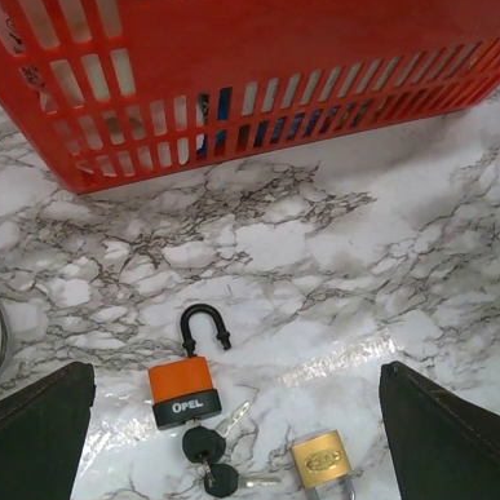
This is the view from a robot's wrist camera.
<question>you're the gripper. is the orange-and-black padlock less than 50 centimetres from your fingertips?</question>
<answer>Yes</answer>
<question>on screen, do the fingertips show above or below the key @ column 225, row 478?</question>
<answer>Above</answer>
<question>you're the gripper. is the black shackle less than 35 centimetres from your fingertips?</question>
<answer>Yes</answer>
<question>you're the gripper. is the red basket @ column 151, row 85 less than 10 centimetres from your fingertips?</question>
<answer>No</answer>
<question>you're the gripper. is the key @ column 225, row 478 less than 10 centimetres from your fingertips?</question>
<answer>No</answer>
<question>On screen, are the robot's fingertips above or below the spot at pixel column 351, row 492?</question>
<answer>Above</answer>
